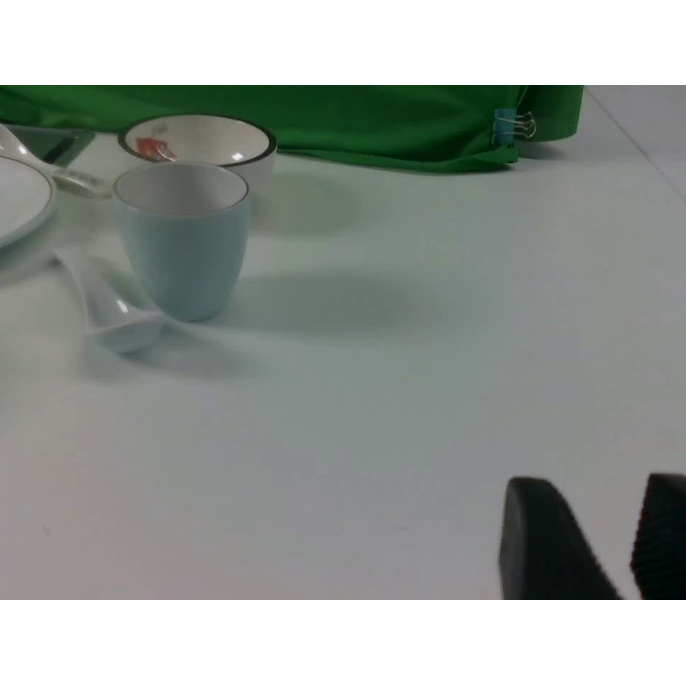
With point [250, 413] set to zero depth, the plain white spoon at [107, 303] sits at 0.07 m.
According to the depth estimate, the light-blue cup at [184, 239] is 0.34 m from the camera.
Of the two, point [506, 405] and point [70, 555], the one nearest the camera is point [70, 555].
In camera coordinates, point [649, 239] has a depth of 0.53 m.
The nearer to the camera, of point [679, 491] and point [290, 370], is point [679, 491].
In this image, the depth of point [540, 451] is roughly 0.32 m.
